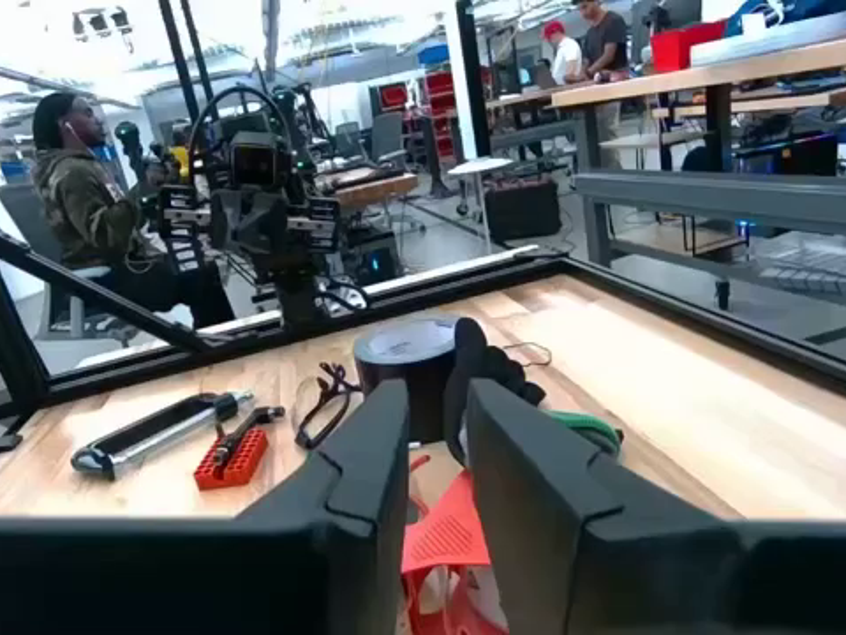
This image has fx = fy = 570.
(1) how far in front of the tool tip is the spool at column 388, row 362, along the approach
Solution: 30.4cm
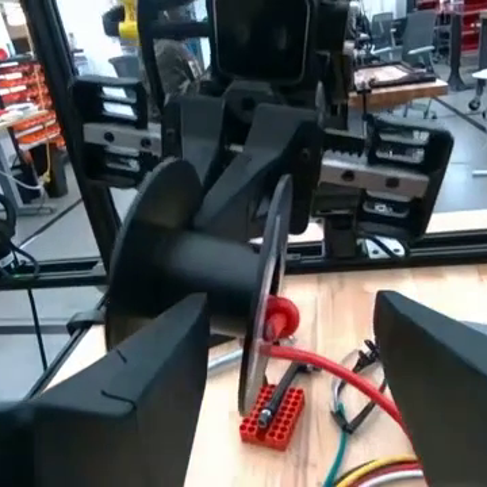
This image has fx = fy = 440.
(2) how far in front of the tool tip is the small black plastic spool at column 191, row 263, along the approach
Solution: 2.1cm
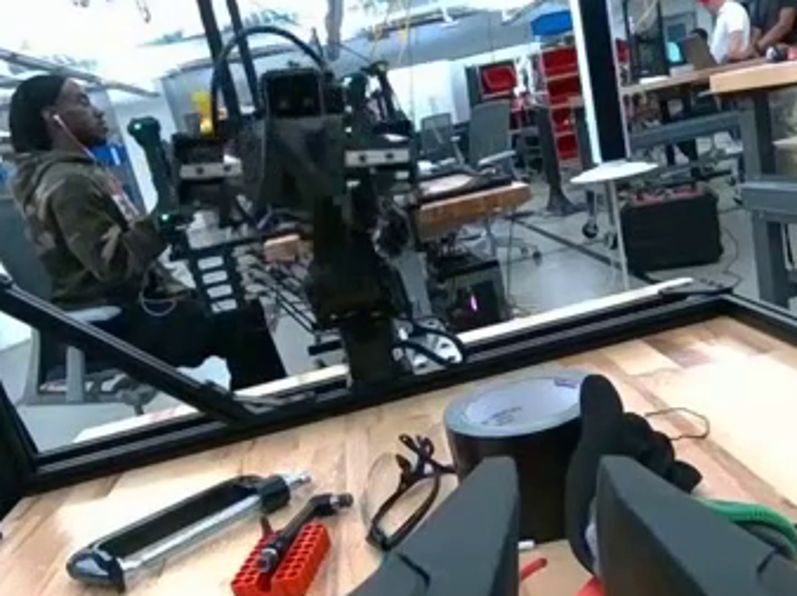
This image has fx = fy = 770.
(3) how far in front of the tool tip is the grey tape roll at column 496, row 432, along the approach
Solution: 30.7cm
